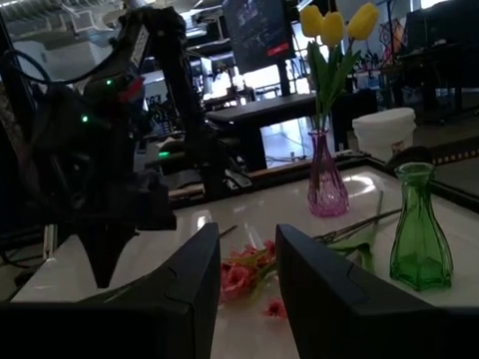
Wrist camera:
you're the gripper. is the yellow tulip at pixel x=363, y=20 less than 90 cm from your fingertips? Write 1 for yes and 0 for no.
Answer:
1
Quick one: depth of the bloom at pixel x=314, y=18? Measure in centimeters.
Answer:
45.7 cm.
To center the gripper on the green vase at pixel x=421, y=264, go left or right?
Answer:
Right.
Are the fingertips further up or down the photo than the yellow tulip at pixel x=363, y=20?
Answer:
Down.
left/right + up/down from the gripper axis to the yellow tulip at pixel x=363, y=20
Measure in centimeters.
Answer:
Right: 18.7 cm, up: 10.7 cm.
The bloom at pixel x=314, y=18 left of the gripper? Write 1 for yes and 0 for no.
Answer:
0
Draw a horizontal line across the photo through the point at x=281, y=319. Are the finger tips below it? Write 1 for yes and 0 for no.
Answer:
0.
